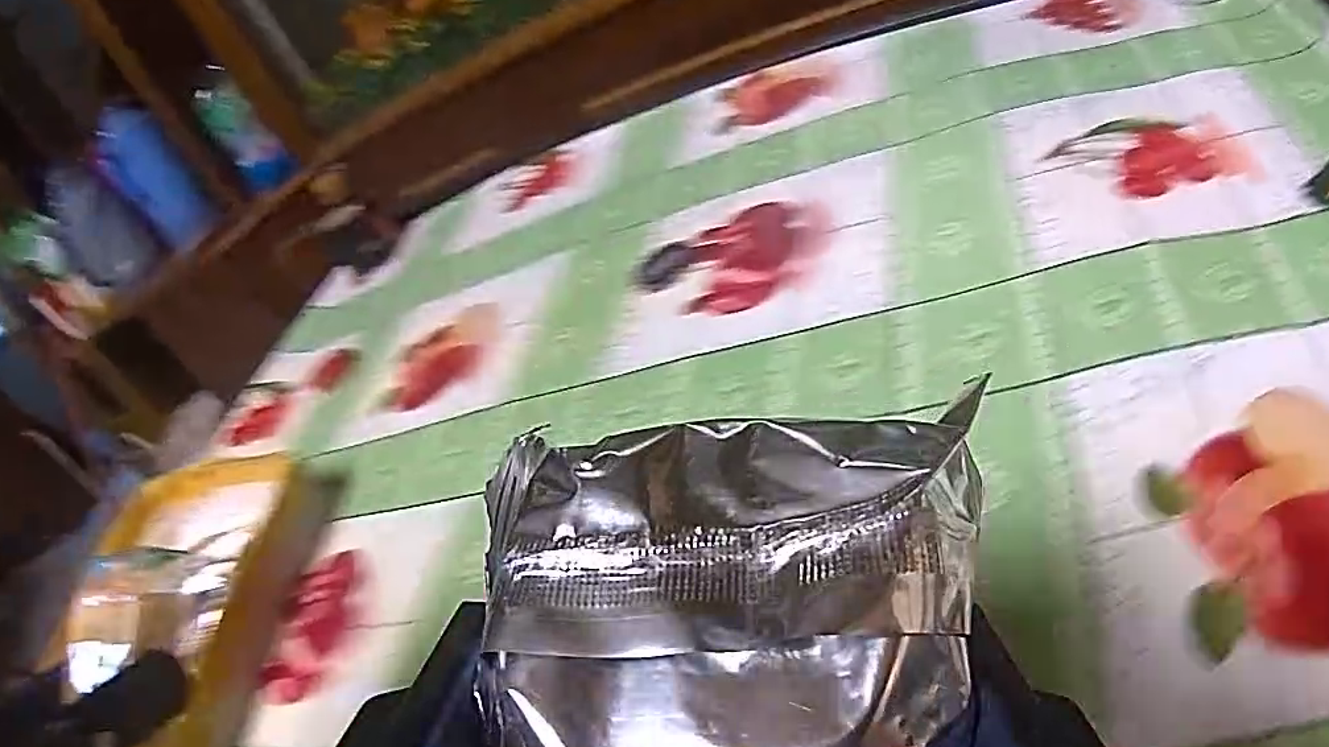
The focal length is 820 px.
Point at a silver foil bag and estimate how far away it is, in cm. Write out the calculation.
Position in the image: (727, 614)
Edges: (484, 637), (971, 598)
Span in the image = sqrt((971 - 484)^2 + (637 - 598)^2) = 489 px
True span: about 6.4 cm
Distance = focal length * true span / span in the image = 820 * 6.4 / 489 = 10.7 cm
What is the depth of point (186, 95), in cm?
133.8
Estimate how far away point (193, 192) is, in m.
1.461
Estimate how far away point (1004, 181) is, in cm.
35.3
